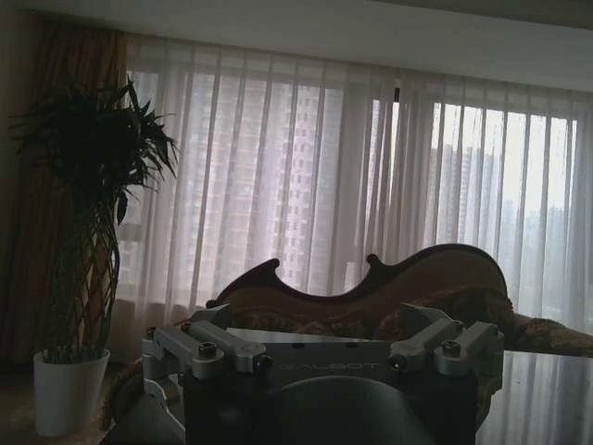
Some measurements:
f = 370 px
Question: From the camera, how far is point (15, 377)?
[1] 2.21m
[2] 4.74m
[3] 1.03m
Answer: [1] 2.21m

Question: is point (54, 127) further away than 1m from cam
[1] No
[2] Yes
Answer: [2] Yes

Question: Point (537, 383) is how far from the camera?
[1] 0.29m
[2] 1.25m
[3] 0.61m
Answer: [3] 0.61m

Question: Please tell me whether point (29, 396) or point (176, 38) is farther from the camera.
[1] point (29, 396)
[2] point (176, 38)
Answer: [2] point (176, 38)

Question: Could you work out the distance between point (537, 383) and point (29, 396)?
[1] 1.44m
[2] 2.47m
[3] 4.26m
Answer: [2] 2.47m

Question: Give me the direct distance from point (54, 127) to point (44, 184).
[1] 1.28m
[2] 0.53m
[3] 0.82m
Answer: [3] 0.82m

